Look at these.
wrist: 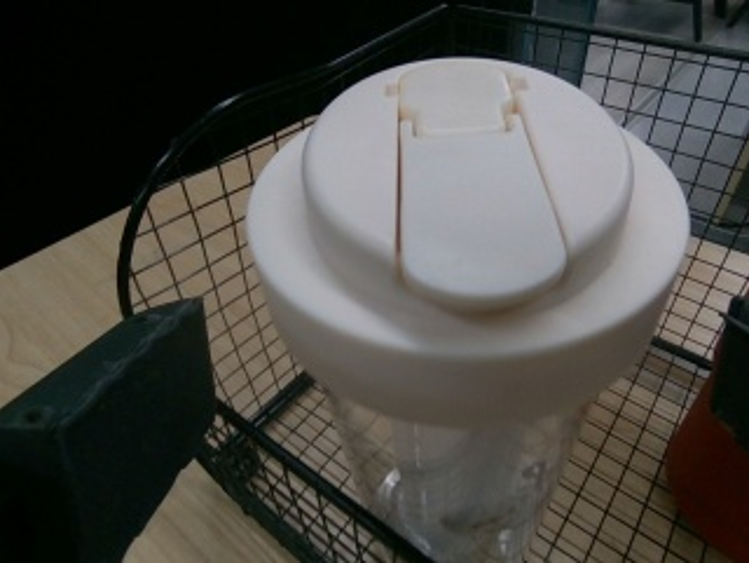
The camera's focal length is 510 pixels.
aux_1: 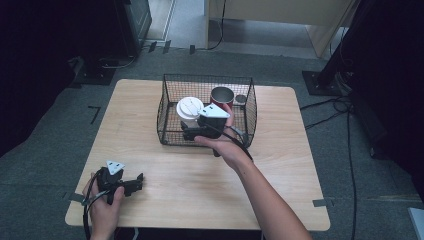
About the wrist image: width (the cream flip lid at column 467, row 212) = 7.3 cm
